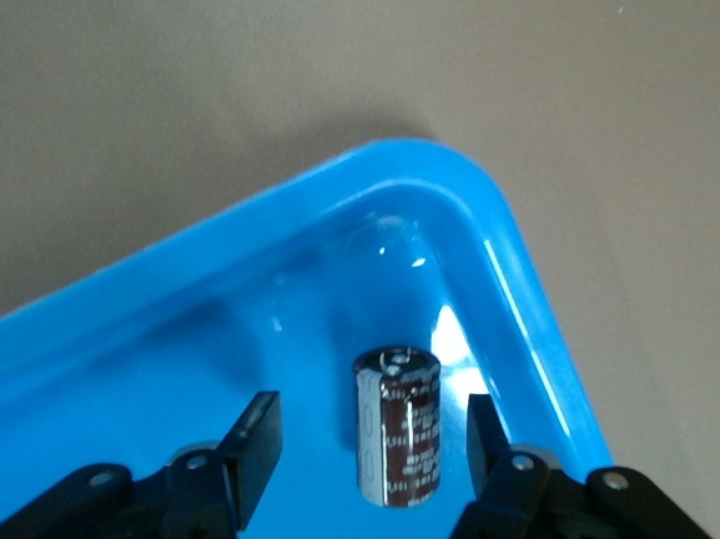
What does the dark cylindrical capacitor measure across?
2.7 cm
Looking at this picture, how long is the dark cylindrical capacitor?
5.2 cm
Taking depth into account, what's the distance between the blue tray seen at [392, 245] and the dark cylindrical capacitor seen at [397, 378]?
4.6 cm
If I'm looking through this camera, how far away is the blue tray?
17.0 cm
